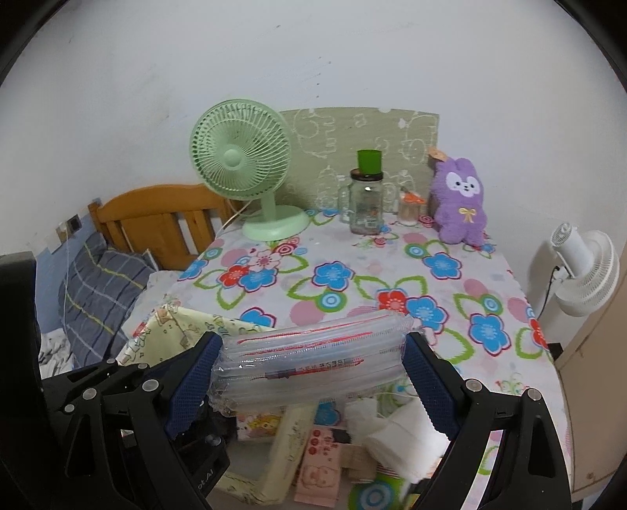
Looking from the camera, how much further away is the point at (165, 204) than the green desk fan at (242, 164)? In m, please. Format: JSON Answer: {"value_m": 0.336}
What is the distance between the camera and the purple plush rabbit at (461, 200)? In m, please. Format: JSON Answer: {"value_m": 0.455}
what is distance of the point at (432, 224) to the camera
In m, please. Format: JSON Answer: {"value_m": 0.566}
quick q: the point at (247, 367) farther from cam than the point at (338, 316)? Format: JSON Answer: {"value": false}
